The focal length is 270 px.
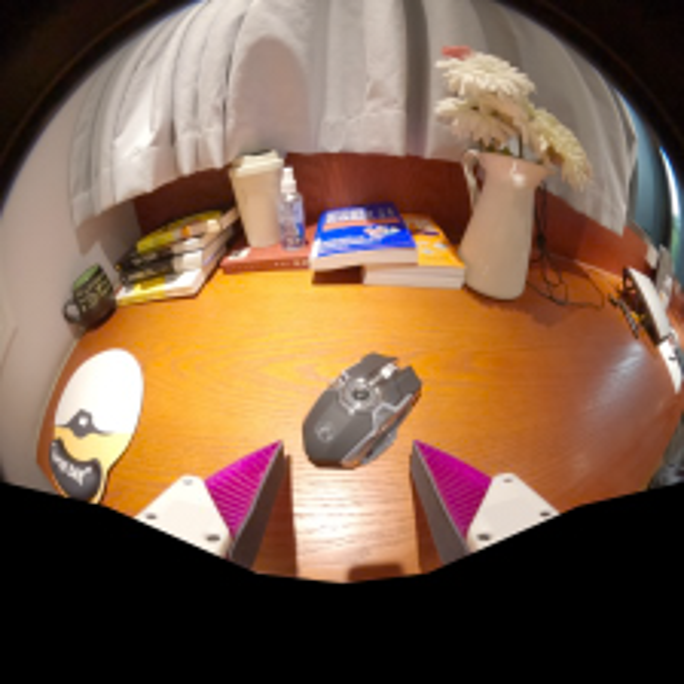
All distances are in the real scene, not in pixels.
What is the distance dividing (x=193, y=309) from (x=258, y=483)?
1.078 feet

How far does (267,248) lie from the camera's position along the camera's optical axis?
16.69 inches

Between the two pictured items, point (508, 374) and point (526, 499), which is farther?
point (508, 374)

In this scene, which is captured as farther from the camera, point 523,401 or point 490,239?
point 490,239

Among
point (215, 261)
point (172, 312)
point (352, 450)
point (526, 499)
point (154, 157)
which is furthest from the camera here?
point (215, 261)

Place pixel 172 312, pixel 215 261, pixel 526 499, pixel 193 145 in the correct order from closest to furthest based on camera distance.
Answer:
pixel 526 499 < pixel 193 145 < pixel 172 312 < pixel 215 261

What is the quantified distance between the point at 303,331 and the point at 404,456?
182mm

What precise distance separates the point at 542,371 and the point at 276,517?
32.3 cm

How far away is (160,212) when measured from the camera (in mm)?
465

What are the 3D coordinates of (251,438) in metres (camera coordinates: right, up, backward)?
(-0.081, -0.086, -0.217)

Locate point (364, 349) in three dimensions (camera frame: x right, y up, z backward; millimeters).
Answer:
(24, -9, -291)

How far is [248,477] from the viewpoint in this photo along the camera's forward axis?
11.0cm

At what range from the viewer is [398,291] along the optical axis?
0.367m

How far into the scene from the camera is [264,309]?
1.133 ft

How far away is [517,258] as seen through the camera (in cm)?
31.1

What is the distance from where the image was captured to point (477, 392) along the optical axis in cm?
24.4

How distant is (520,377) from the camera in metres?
0.254

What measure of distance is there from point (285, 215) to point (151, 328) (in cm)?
27.0

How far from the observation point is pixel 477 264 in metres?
0.344

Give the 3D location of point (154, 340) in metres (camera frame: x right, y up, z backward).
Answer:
(-0.267, 0.001, -0.309)

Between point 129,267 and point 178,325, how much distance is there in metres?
0.218

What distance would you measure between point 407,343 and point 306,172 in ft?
1.259

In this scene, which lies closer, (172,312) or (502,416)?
(502,416)
